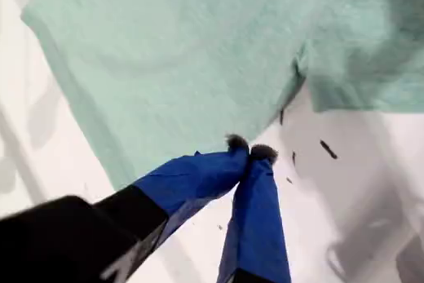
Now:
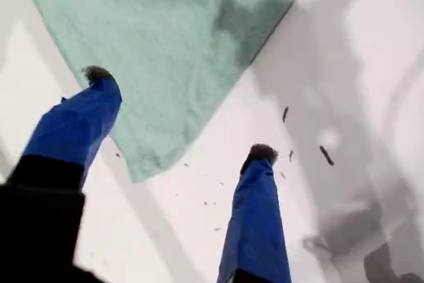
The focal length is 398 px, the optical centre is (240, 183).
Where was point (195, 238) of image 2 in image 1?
[216, 272]
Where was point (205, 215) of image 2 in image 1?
[223, 244]
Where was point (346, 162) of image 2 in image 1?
[351, 152]
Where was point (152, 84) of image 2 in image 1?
[165, 117]
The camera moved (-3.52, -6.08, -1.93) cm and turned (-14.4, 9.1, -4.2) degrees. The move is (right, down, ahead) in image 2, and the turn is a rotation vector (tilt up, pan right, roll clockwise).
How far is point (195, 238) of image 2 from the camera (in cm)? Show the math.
Match in image 1: (216, 272)
Lens distortion: small
Without the rotation = (216, 272) rotated by (14.4, -9.1, 4.2) degrees = (150, 167)
Parallax in y = 167 - 238 = -71 px
Pixels from centre = 167 - 183 = -16 px
Depth = (focal length · move down - pixels from centre · move ahead) / parallax = (398 · (-6.08) - (-16) · (-1.93)) / (-71) = (-2419.84 - 30.88) / (-71) = -2450.72 / (-71) = 34.5 cm
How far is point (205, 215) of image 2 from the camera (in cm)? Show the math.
Match in image 1: (223, 244)
Lens distortion: small
Without the rotation = (223, 244) rotated by (14.4, -9.1, 4.2) degrees = (158, 140)
Parallax in y = 140 - 215 = -75 px
Pixels from centre = 140 - 183 = -43 px
Depth = (focal length · move down - pixels from centre · move ahead) / parallax = (398 · (-6.08) - (-43) · (-1.93)) / (-75) = (-2419.84 - 82.99) / (-75) = -2502.83 / (-75) = 33.4 cm
